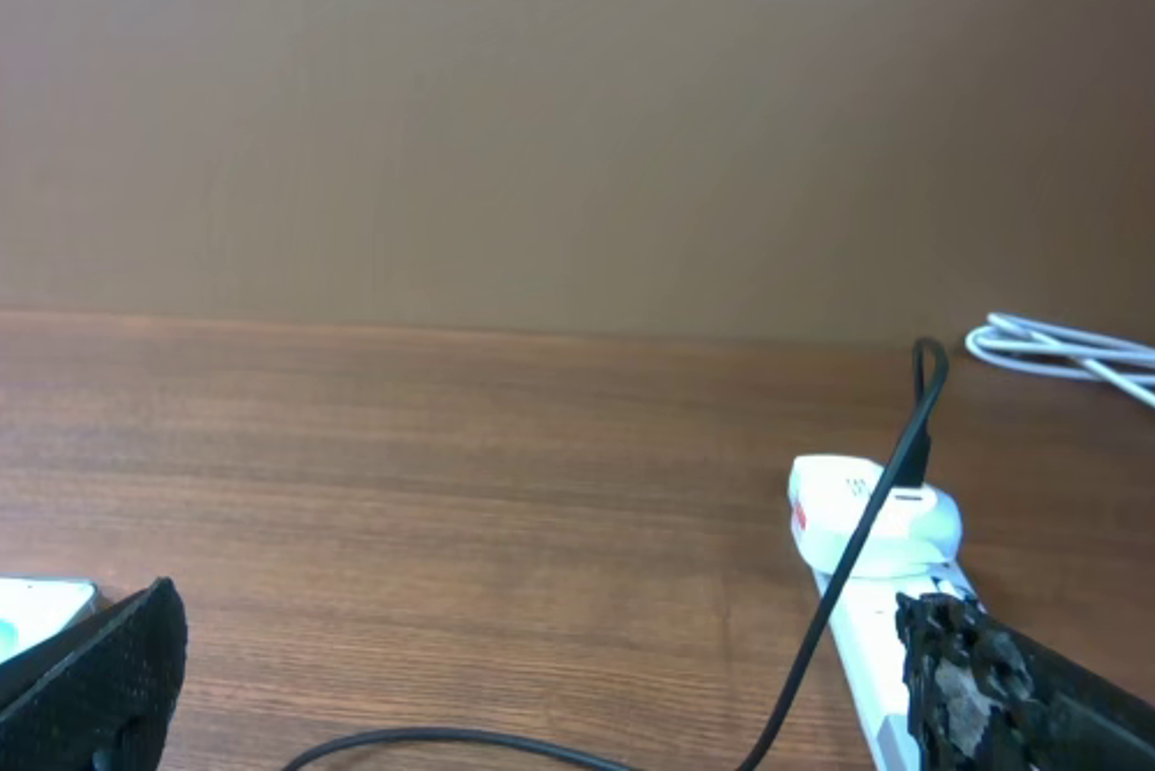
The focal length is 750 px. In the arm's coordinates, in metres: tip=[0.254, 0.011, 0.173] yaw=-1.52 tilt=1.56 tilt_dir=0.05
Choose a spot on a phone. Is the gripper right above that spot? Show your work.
Phone: pixel (3, 612)
Going straight down, the gripper lands: below the image
Error right in the image ≈ -0.241 m
Error up in the image ≈ 0.180 m
Image right, in the arm's axes = (cos(yaw), sin(yaw)) = (cos(-1.52), sin(-1.52)) = (0.051, -0.999)
Image up, in the arm's axes = (-sin(yaw), cos(yaw)) = (0.999, 0.051)
Move = error right · image right + error up · image up = -0.241 · (0.051, -0.999) + 0.180 · (0.999, 0.051) = (0.168, 0.250) m
Target = tip + move = (0.254, 0.011) + (0.168, 0.250) = (0.422, 0.261) m
Length of the move = √(0.168² + 0.250²) = 0.301 m
Lined up (within 0.02 m)? 0.301 ≥ 0.02, so no
